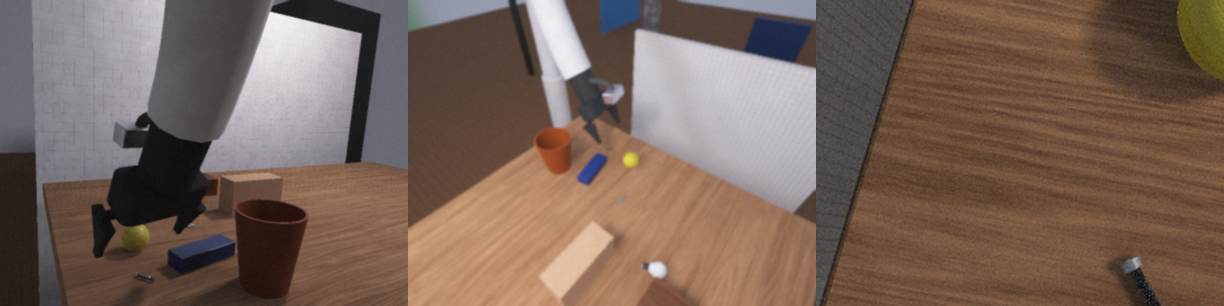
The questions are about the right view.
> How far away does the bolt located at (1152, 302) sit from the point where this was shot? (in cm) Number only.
15.1
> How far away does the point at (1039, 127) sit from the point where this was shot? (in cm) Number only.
17.0
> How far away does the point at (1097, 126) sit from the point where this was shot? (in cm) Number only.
16.7
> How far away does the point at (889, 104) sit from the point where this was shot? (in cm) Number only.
18.0
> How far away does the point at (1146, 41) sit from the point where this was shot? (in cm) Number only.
16.8
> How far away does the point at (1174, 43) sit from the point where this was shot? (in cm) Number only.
16.7
